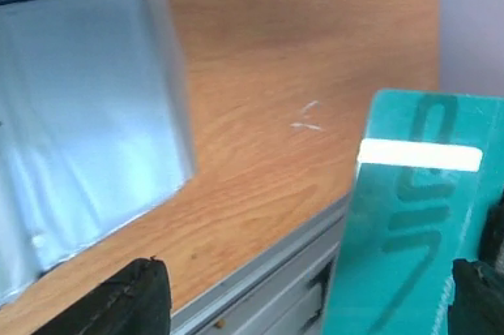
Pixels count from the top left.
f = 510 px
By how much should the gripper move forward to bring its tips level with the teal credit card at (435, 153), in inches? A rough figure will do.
1 inch
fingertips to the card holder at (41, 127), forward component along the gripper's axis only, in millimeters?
87 millimeters
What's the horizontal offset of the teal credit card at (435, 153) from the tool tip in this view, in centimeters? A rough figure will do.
3 centimeters to the right
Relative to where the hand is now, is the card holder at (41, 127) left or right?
Left
